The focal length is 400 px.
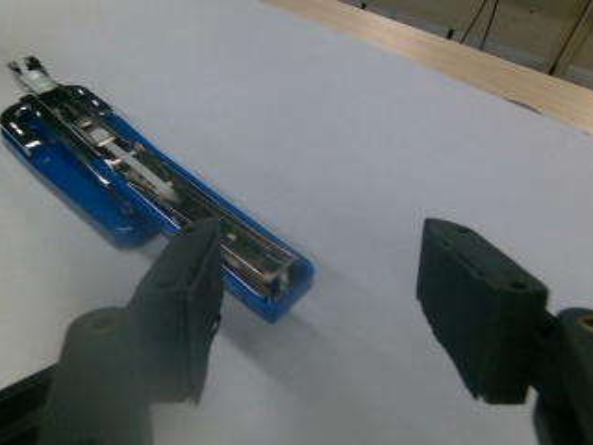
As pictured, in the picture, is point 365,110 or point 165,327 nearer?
point 165,327

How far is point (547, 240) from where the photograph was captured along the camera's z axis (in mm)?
202

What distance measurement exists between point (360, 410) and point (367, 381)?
0.011m

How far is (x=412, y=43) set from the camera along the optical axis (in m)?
0.378

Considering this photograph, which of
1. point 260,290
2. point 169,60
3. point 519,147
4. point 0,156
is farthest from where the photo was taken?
point 169,60

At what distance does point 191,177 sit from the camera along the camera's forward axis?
0.173m

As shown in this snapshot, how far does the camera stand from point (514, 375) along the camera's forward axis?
73 millimetres

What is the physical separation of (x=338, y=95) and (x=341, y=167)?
7.5 centimetres

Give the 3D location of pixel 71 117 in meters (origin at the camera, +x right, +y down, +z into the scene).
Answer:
(-0.116, -0.054, 0.203)

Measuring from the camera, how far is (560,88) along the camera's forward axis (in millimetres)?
336

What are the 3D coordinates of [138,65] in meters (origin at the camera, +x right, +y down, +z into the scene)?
(-0.119, -0.118, 0.298)

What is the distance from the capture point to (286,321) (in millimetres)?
167

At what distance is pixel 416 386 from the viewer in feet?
0.500

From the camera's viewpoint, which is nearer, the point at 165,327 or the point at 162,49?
the point at 165,327

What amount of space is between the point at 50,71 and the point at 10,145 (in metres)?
0.096

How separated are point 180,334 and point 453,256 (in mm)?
55

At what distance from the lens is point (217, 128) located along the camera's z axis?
250mm

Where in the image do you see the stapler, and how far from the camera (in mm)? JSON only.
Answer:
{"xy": [152, 195], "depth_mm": 167}
